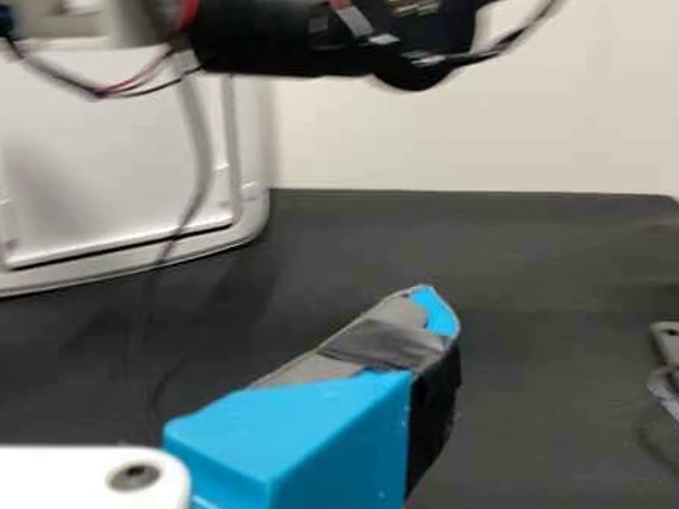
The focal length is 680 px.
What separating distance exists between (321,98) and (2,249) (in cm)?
35.9

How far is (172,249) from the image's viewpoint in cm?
60.9

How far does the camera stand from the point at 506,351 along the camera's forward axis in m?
0.466

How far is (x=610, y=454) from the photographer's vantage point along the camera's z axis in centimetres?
37.2

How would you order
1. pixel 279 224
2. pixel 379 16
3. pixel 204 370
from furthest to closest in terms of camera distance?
pixel 279 224 → pixel 204 370 → pixel 379 16

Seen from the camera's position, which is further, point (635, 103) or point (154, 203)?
point (635, 103)

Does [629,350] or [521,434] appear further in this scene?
[629,350]

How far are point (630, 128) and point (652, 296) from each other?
0.261 metres

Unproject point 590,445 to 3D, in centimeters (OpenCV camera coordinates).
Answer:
(13.6, 10.3, 37.9)

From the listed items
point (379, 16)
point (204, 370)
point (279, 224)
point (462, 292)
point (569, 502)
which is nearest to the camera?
point (379, 16)

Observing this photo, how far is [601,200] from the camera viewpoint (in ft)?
2.392

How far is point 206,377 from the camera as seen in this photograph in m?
0.447

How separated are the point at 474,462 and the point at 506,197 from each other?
0.431 metres

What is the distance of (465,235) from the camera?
65.4cm

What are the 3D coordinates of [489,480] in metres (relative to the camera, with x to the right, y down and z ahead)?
(0.076, 0.115, 0.356)

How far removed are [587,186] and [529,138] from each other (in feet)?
0.279

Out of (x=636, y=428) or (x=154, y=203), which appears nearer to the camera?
(x=636, y=428)

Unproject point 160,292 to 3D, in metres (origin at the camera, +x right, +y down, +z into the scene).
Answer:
(-0.149, 0.031, 0.566)

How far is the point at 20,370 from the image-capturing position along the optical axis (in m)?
0.463

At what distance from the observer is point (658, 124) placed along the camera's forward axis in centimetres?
72.3

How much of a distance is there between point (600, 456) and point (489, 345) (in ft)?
0.384

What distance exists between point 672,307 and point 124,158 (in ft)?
1.463

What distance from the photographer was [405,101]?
2.421 feet
